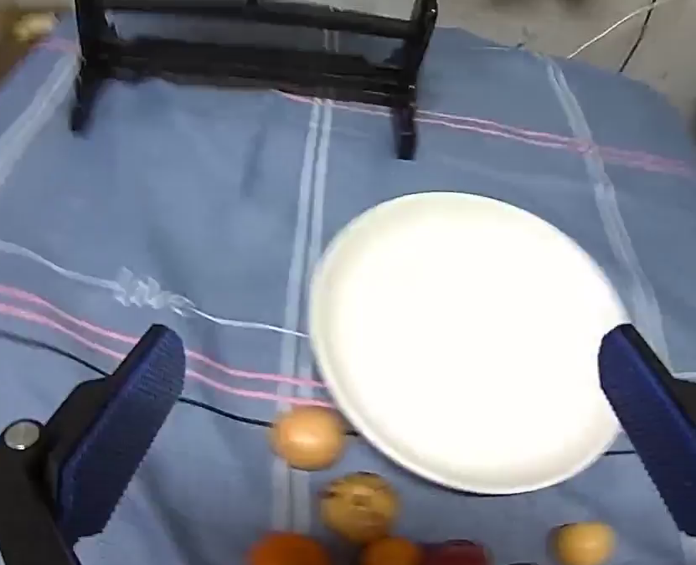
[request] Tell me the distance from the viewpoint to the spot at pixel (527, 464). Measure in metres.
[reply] About 0.330 m.
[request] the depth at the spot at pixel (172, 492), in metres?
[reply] About 0.283 m.
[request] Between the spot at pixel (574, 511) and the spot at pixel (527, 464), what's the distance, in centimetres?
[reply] About 6.4 cm.
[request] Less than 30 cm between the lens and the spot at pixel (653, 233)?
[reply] No.
